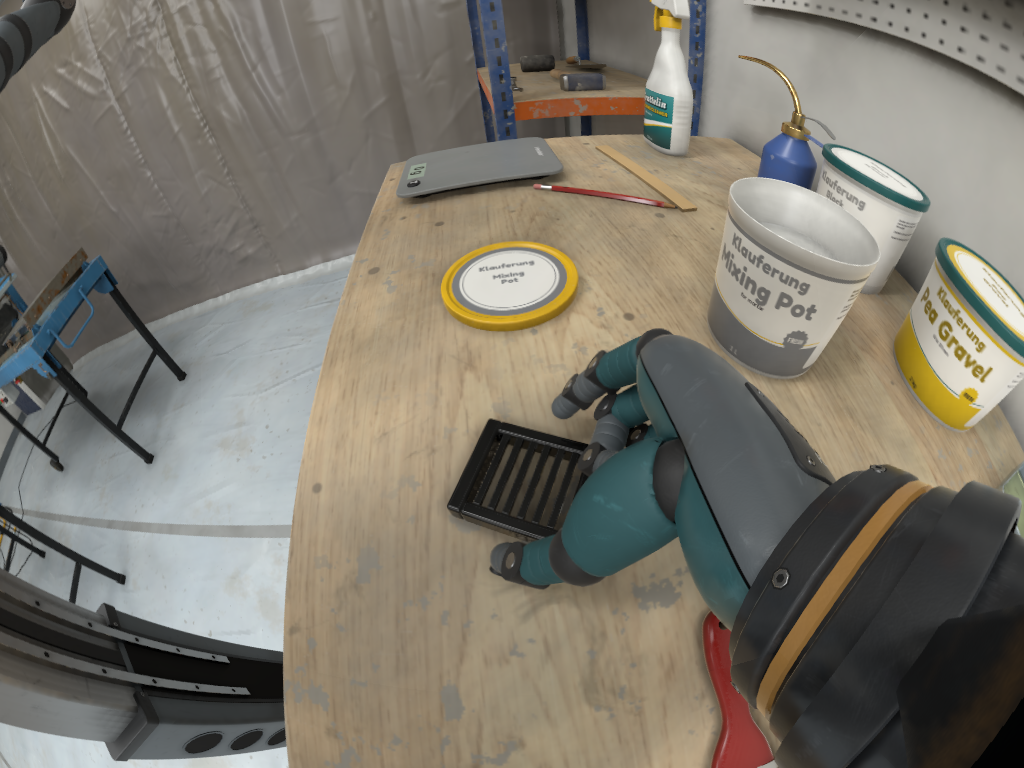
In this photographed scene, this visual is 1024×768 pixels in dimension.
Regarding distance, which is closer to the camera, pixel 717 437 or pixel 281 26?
pixel 717 437

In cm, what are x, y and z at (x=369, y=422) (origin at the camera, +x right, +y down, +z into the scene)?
(-9.6, 2.6, 25.3)

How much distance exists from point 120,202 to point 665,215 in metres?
2.937

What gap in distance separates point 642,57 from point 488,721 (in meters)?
1.315

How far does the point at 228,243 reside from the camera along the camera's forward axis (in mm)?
1850

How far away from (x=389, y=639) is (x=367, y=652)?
0.049ft

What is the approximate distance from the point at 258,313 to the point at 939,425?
2548mm

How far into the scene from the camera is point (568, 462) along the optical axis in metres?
0.222

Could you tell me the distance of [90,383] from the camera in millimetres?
1852

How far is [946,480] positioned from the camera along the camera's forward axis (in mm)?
161

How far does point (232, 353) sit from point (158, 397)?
1.927ft

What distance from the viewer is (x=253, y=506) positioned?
3.883 ft

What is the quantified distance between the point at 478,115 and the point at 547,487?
78.08 inches

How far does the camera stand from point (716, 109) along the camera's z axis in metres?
0.599

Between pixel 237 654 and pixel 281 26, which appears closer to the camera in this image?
pixel 237 654

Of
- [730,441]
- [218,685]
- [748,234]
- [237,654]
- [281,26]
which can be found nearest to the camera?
[730,441]

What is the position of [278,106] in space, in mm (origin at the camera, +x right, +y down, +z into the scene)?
(-1130, -1343, 1346)

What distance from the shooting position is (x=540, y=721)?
0.136m

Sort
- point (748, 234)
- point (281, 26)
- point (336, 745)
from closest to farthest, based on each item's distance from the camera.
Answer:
point (336, 745) → point (748, 234) → point (281, 26)

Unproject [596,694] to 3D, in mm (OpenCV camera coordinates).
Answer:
(39, 144, 142)

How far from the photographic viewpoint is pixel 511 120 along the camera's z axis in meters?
0.667

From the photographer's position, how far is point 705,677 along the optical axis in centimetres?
13.7

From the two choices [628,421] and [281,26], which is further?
[281,26]
